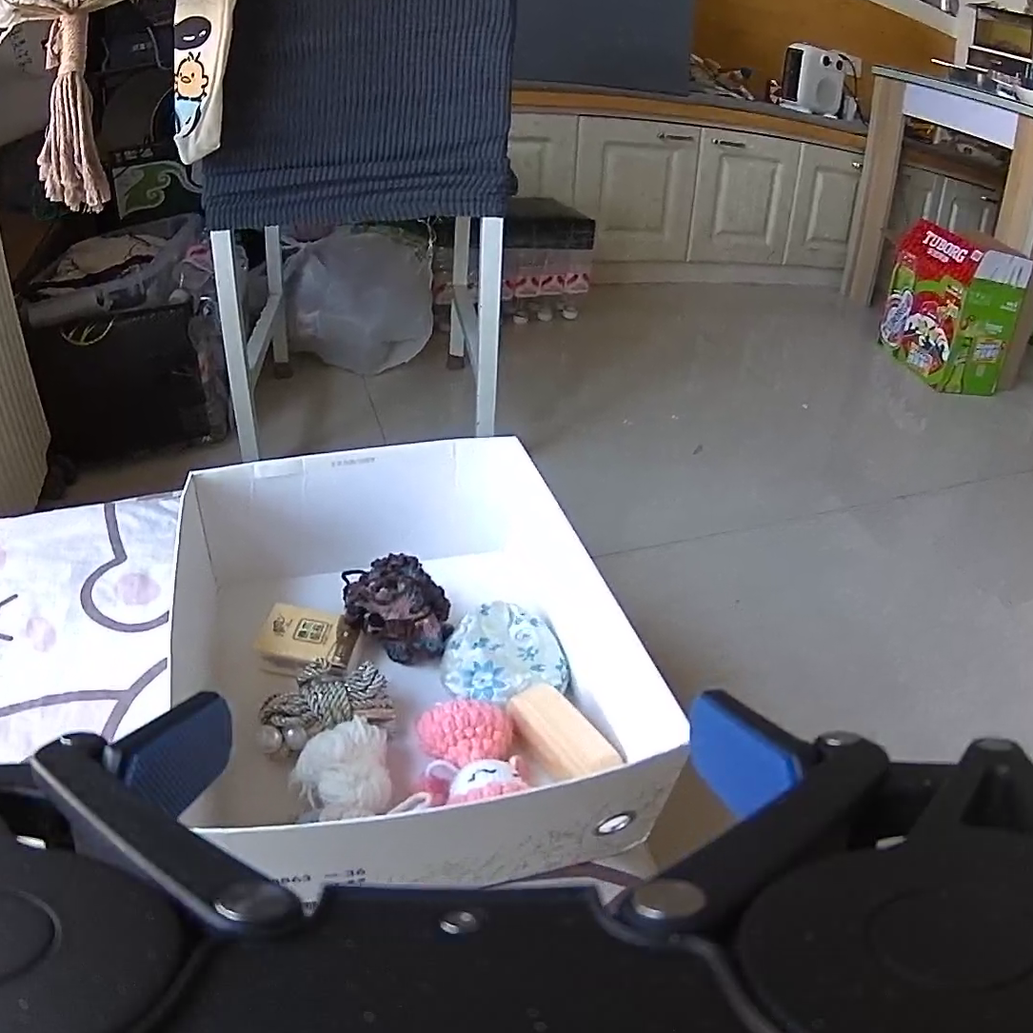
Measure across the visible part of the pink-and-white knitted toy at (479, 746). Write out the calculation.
Real size ~ 5.2 cm
Edge pixels: (432, 757), (513, 739)
Size in the image = sqrt((513 - 432)**2 + (757 - 739)**2) = 83 px
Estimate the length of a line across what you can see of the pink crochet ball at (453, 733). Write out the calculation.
Real size ~ 6.2 cm
Edge pixels: (416, 740), (514, 724)
Size in the image = sqrt((514 - 416)**2 + (740 - 724)**2) = 99 px
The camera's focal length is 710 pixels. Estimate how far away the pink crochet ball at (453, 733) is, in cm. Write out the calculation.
Distance = focal length * real size / size in the image = 710 * 6.2 / 99 = 44.5 cm
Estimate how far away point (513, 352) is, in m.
1.366
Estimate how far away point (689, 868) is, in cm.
6.0
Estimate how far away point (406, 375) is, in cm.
127.8
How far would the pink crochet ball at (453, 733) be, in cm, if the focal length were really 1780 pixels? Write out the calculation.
Distance = focal length * real size / size in the image = 1780 * 6.2 / 99 = 111.5 cm
